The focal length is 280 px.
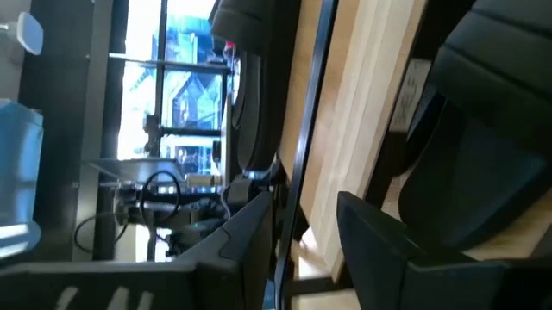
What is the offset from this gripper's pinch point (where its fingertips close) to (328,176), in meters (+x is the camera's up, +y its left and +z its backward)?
(0.008, -0.013, -0.035)

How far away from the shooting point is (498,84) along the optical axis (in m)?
0.163

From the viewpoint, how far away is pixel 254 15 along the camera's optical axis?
0.738 feet

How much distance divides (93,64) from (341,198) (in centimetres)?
383.3

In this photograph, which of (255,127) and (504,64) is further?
(255,127)

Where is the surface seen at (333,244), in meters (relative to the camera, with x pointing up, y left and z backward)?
(-0.044, -0.026, -0.140)

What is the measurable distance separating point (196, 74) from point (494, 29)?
3.567m

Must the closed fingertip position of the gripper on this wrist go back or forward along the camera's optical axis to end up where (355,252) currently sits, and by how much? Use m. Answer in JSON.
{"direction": "back", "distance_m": 0.024}

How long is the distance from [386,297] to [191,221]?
0.381 meters

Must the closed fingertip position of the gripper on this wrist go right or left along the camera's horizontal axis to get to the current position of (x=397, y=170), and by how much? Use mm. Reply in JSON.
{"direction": "right", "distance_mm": 38}

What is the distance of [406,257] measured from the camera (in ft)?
0.196

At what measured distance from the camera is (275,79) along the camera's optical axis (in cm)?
25.4

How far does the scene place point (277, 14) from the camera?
0.746 feet

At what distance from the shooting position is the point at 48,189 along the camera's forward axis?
9.774ft

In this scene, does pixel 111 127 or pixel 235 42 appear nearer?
pixel 235 42

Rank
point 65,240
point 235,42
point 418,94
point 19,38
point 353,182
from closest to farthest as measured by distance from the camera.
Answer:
1. point 418,94
2. point 353,182
3. point 235,42
4. point 19,38
5. point 65,240

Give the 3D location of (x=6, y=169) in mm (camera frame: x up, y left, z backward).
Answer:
(-111, 2422, -2439)

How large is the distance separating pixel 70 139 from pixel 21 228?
1178 mm

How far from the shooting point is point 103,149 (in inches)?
124.54

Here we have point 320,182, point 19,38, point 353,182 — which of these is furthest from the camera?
point 19,38

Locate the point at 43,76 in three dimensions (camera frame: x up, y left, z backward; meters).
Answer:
(0.866, 2.566, -2.980)

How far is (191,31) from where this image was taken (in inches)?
132.50

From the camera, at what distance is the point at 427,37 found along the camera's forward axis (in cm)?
9.6

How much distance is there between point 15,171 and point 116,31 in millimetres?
1783

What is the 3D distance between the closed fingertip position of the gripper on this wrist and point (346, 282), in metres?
0.054

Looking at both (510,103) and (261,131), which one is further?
(261,131)

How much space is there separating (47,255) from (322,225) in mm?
3961
